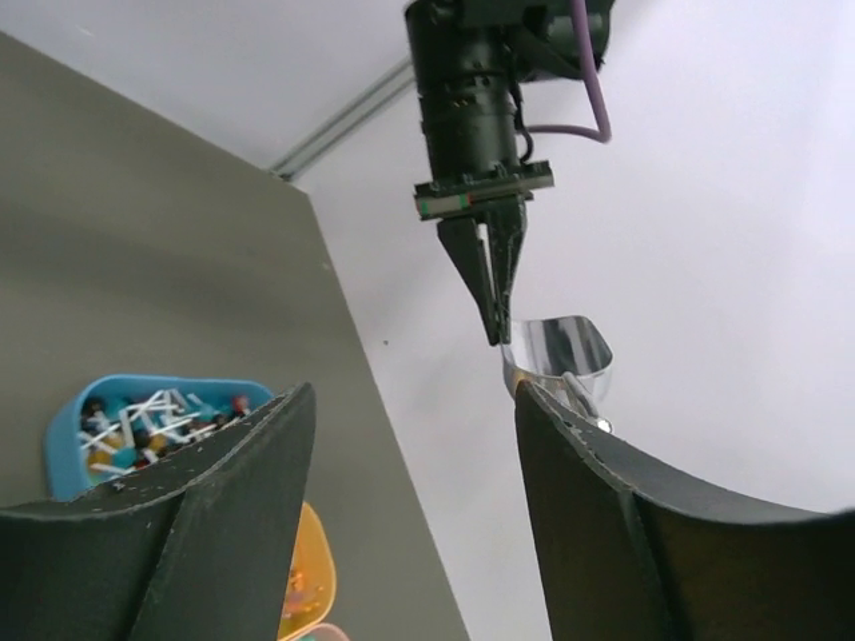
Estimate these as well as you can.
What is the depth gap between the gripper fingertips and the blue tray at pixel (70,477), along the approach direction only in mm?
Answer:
About 52 millimetres
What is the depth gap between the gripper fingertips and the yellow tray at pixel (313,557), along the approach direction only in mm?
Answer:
About 51 millimetres
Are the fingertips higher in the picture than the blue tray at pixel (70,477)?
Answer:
Yes
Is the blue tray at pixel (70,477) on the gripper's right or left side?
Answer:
Left
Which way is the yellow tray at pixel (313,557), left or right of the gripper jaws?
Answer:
Left
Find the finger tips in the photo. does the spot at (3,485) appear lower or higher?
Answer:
Lower
